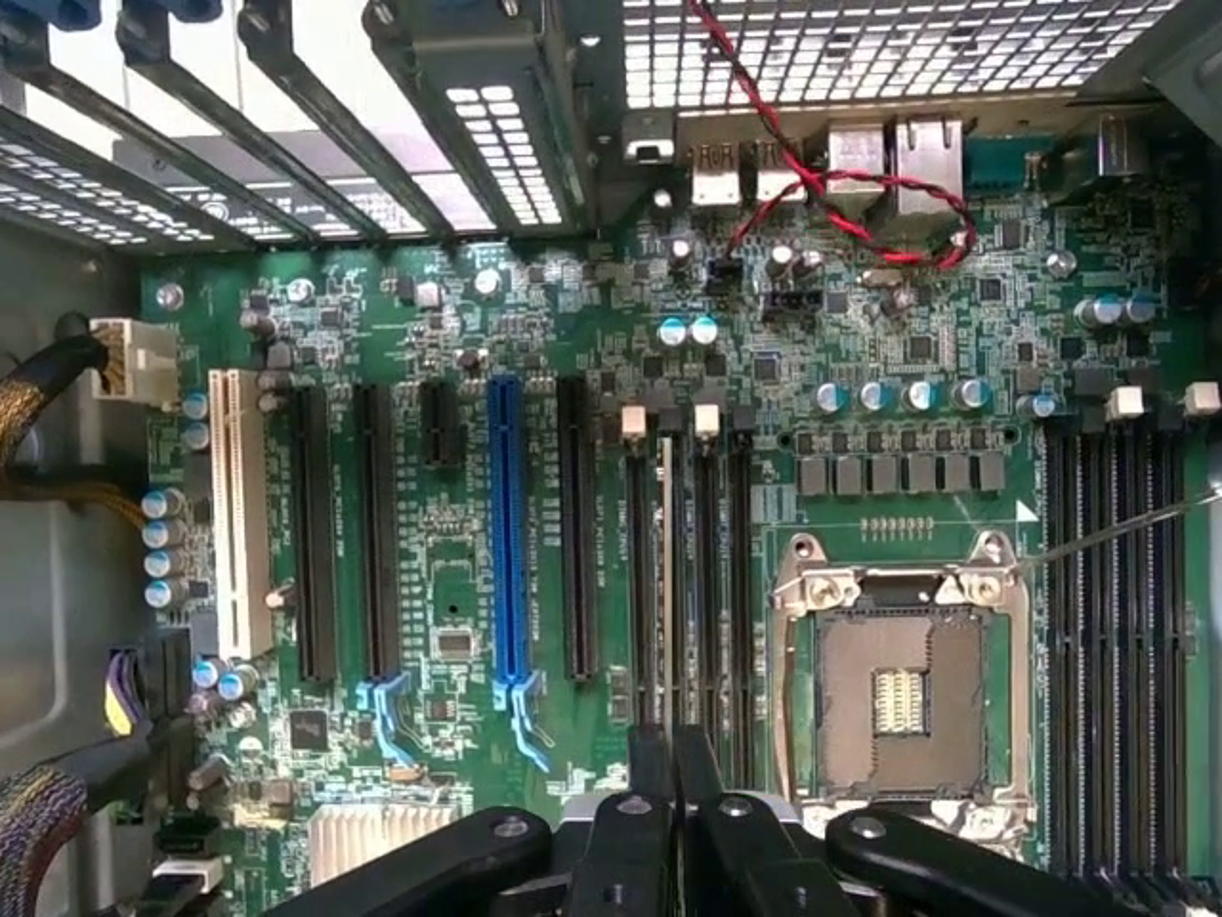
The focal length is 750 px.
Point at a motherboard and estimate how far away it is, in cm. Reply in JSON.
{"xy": [506, 505], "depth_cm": 22.1}
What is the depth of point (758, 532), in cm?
22.5
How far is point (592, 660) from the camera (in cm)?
22.4
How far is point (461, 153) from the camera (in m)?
0.160
